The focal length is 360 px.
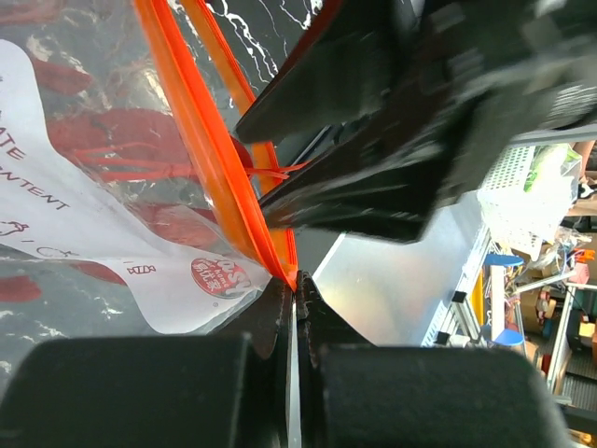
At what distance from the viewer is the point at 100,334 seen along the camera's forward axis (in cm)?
31.0

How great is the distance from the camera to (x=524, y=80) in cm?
9.1

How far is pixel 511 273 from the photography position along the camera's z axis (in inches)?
137.89

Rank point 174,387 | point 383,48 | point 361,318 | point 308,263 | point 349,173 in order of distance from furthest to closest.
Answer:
point 361,318, point 308,263, point 383,48, point 349,173, point 174,387

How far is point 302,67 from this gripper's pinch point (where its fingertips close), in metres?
0.089

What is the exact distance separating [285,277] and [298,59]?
93 millimetres

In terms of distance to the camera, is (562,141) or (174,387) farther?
(562,141)

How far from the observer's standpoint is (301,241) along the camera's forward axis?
46.8 centimetres

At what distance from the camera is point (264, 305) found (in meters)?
0.100

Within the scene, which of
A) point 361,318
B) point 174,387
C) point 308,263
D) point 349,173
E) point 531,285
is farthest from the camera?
point 531,285

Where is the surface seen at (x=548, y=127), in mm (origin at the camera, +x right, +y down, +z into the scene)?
(88, -36, 128)

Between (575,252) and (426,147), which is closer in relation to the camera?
(426,147)

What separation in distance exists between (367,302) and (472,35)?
0.526 metres

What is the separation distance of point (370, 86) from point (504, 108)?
85 mm

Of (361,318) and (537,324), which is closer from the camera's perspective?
(361,318)

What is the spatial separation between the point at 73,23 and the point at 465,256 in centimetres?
83.9

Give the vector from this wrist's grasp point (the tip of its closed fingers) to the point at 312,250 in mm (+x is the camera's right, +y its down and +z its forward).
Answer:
(18, 11, 334)

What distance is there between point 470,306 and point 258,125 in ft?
2.641

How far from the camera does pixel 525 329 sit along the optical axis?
3.930m

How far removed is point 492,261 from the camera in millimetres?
2334

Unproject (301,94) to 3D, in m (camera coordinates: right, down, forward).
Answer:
(0.001, -0.062, 0.170)

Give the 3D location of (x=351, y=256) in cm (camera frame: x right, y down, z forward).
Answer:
(7.7, 4.3, 54.7)

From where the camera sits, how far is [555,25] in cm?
9.0

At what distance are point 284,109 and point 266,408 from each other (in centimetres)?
14.7

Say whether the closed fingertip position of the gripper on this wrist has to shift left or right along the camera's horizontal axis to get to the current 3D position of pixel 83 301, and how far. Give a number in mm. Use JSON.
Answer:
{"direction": "left", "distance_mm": 178}

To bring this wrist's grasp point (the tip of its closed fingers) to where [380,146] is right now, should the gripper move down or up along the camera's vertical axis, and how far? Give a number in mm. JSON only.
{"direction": "up", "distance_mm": 45}

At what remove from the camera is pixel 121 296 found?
320mm
